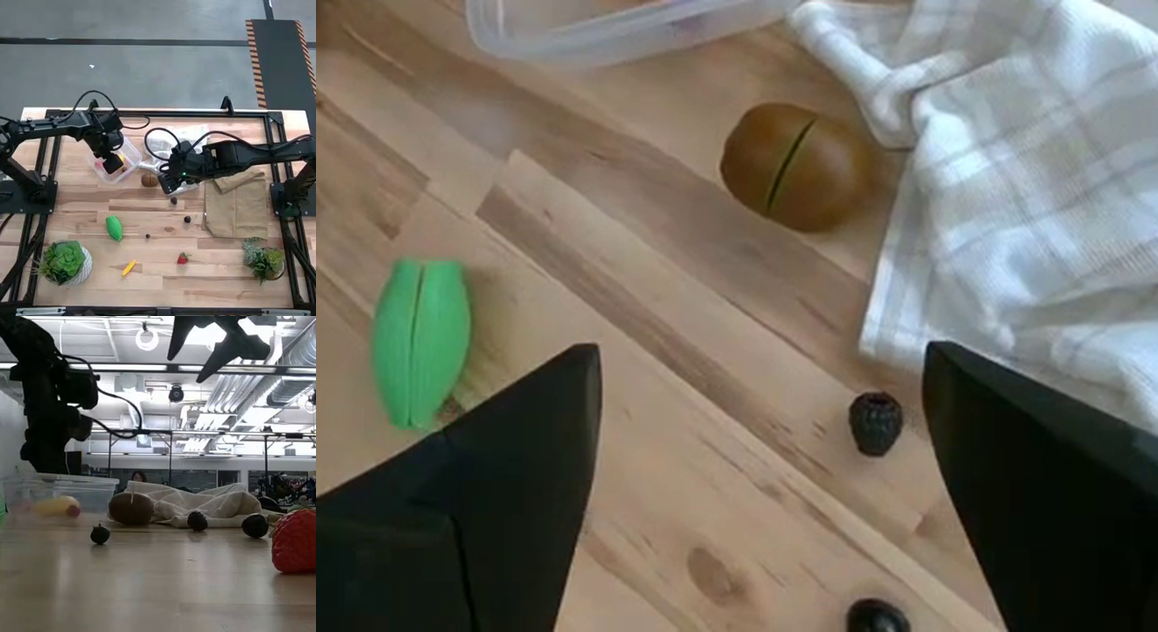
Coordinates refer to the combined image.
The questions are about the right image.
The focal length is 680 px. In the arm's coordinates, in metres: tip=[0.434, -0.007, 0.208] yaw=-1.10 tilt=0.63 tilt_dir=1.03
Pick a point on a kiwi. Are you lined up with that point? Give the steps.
Kiwi: at (796, 167)
Spot straight below the gripper: (901, 370)
Offset right in the picture ≈ -0.035 m
Offset up in the picture ≈ 0.084 m
Picture right, in the arm's axes = (cos(yaw), sin(yaw)) = (cos(-1.10), sin(-1.10)) = (0.454, -0.891)
Picture up, in the arm's axes = (-sin(yaw), cos(yaw)) = (0.891, 0.454)
Move = offset right × picture right + offset up × picture up = -0.035 × (0.454, -0.891) + 0.084 × (0.891, 0.454) = (0.059, 0.069) m
New position = tip + move = (0.434, -0.007) + (0.059, 0.069) = (0.493, 0.062) m
Distance to move = √(0.059² + 0.069²) = 0.091 m
Lined up (within 0.02 m)? 0.091 ≥ 0.02, so no
